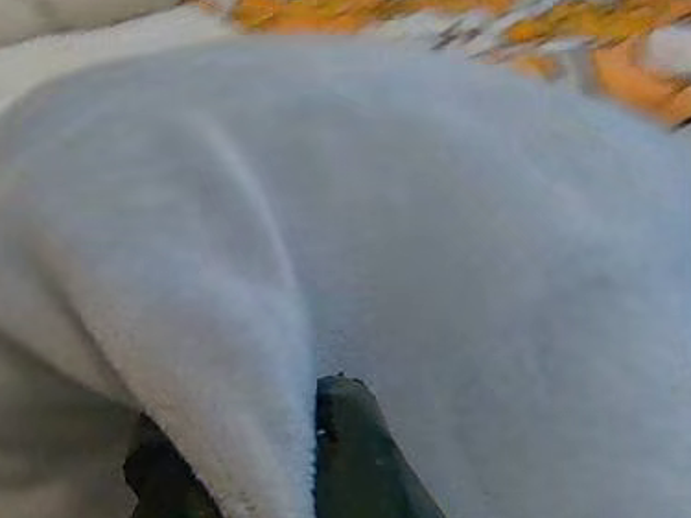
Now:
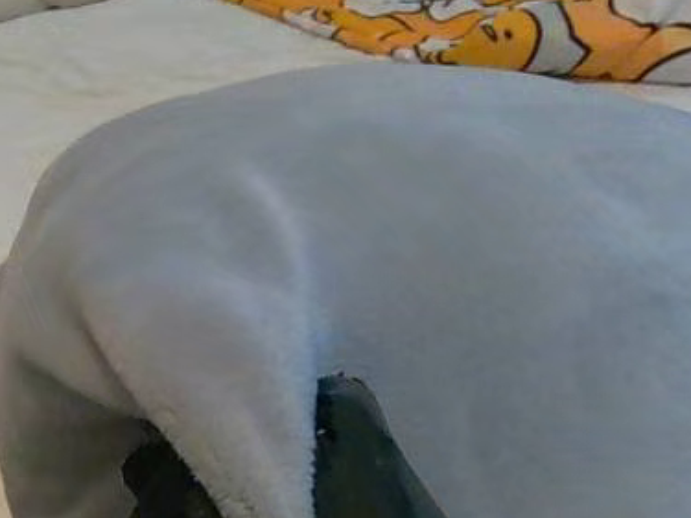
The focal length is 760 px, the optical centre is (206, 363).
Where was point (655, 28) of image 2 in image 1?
[684, 84]
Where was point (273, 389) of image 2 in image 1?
moved
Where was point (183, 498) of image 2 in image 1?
on the gripper
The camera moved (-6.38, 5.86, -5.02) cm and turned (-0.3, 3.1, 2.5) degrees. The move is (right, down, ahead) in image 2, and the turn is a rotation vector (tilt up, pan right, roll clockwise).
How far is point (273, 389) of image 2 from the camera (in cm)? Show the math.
Same point in image 1: it moved, so can't triangulate
Depth by eye: about 7.0 cm
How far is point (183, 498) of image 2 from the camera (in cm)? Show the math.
Same point in image 1: it moves with the camera, so can't triangulate
Depth by eye: about 6.7 cm
